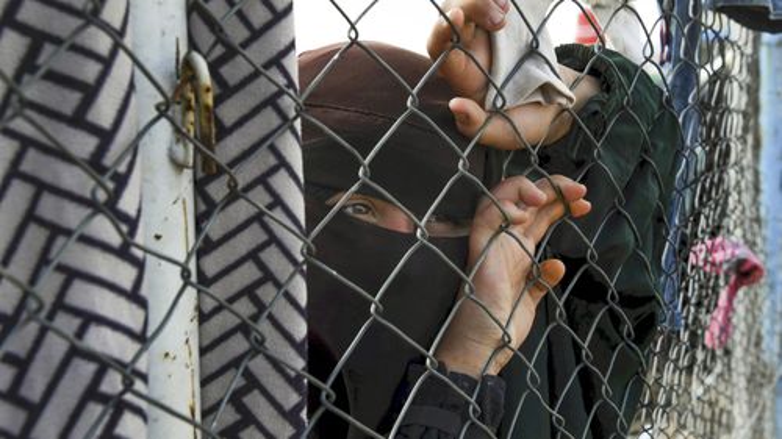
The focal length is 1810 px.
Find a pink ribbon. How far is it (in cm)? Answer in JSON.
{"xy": [738, 278], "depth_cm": 250.4}
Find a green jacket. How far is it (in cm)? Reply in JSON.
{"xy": [598, 258], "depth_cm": 165.0}
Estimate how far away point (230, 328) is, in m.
1.210
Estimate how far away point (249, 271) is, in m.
1.206
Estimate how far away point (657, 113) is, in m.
1.740
